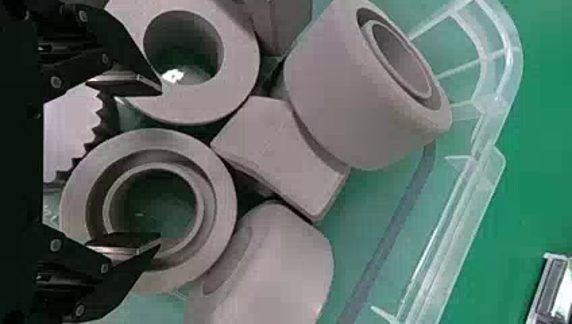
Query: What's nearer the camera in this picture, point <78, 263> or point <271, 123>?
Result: point <78, 263>
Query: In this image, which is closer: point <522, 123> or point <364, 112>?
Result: point <364, 112>
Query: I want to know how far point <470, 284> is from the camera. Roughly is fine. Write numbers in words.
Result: thirteen inches
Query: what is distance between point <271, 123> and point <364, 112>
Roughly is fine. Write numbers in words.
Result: two inches
